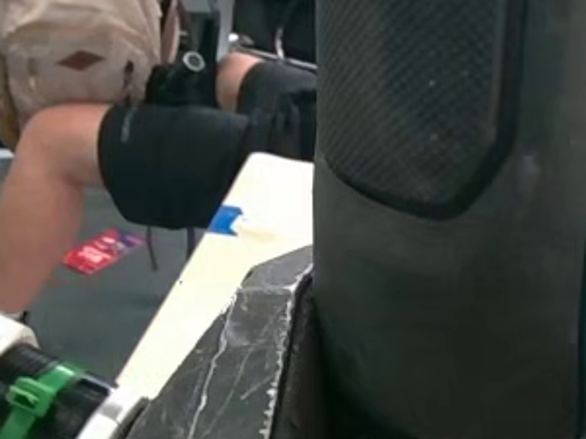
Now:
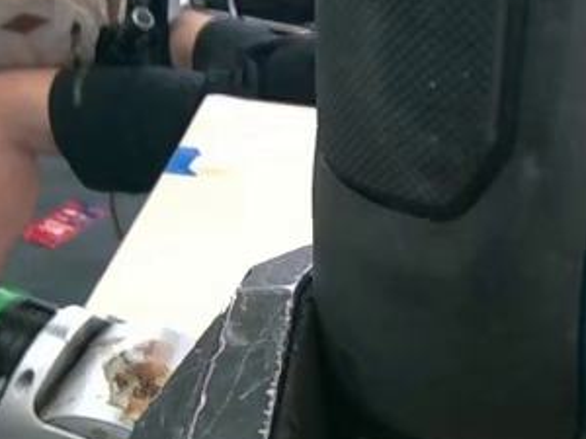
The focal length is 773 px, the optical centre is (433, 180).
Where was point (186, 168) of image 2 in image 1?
[228, 228]
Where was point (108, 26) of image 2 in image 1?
[160, 65]
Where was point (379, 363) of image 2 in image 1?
on the gripper
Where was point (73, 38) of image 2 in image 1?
[126, 76]
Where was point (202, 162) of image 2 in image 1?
[243, 223]
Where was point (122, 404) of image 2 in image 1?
out of view
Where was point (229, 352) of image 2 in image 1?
on the gripper
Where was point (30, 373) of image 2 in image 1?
out of view
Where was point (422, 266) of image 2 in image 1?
on the gripper
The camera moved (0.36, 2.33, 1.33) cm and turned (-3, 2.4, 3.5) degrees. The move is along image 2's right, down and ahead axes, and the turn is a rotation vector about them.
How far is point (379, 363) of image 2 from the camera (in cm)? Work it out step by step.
In image 1: it moves with the camera, so can't triangulate
Depth ≈ 7.1 cm
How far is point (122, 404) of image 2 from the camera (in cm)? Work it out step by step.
In image 1: out of view, so can't triangulate
Depth ≈ 23.7 cm
